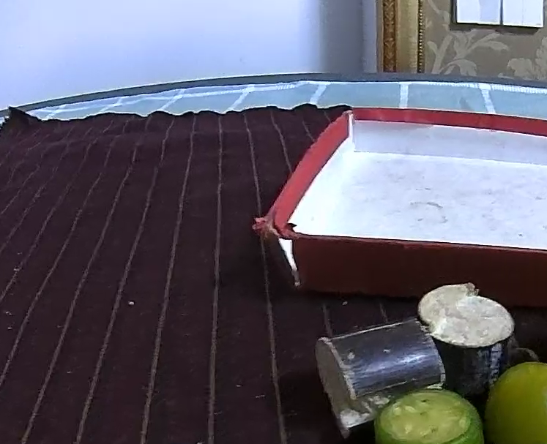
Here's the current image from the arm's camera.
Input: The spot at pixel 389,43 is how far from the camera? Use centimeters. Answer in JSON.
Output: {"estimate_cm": 86.7}
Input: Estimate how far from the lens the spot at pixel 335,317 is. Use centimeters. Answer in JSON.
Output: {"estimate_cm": 23.3}
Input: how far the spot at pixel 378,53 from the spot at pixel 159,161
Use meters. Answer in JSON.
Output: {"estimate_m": 0.567}
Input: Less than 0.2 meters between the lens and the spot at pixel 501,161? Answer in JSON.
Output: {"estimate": false}
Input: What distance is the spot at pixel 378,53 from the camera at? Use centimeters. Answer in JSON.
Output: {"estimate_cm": 88.6}
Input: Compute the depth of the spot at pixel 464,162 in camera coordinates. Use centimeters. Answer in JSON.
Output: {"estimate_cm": 37.5}
